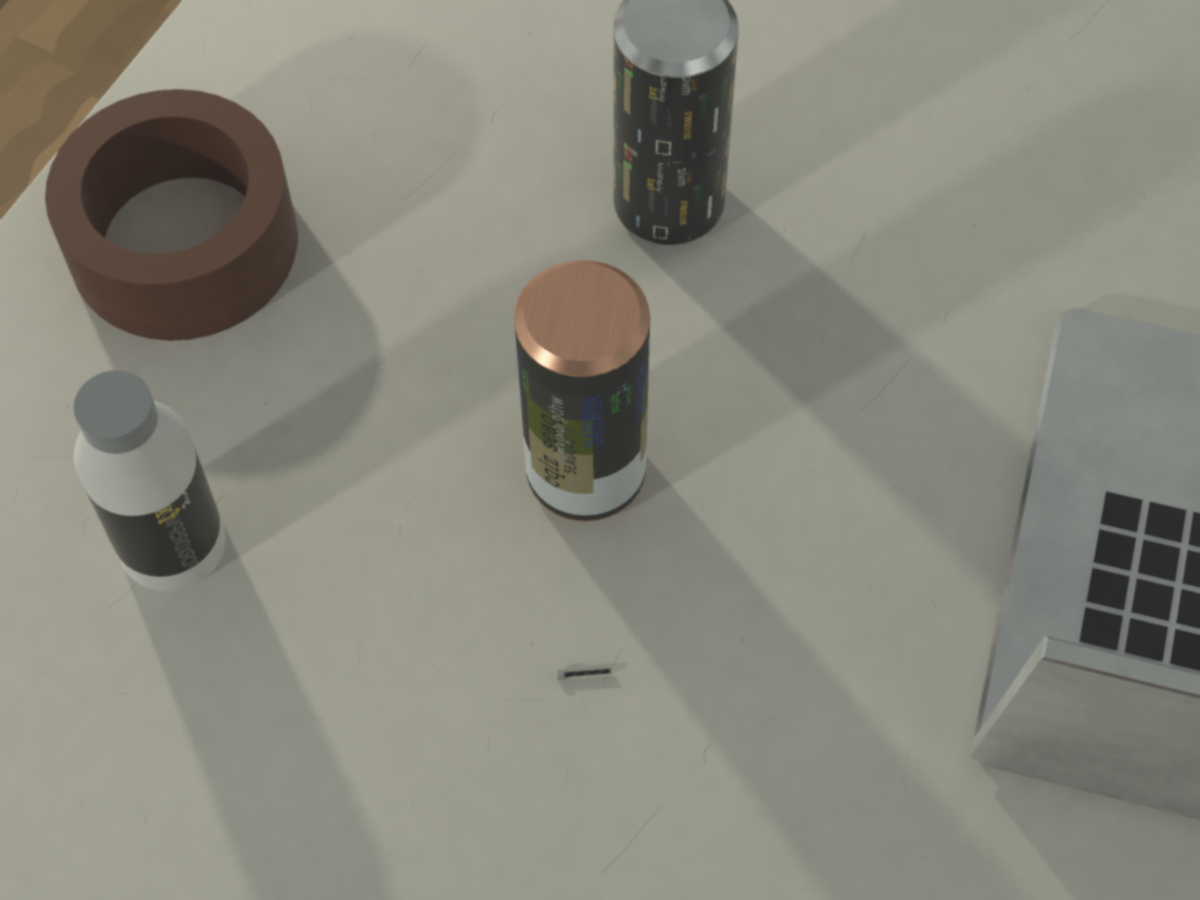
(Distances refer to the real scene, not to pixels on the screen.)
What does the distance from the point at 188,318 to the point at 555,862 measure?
301mm

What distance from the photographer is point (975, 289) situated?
3.180 ft

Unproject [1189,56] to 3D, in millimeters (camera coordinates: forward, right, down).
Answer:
(1034, 293, -196)

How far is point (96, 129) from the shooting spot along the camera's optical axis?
0.96 metres

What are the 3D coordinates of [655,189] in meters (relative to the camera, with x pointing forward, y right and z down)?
(0.939, 0.025, -0.118)

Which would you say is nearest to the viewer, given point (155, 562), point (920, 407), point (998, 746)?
point (998, 746)

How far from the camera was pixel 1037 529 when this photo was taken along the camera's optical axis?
896mm

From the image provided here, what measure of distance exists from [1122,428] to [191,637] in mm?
417

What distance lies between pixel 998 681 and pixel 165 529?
34.9cm

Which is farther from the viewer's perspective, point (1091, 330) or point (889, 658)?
point (1091, 330)

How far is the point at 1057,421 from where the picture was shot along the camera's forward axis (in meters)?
0.92

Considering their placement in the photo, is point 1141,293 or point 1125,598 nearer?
point 1125,598

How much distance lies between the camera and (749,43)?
40.92 inches

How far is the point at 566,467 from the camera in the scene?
0.87 m

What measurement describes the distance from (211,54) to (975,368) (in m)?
0.41

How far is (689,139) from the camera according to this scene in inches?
35.65

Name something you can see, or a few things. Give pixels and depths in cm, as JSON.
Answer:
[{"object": "bolt", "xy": [581, 673], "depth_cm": 87.5}]

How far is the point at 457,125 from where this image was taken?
3.334ft
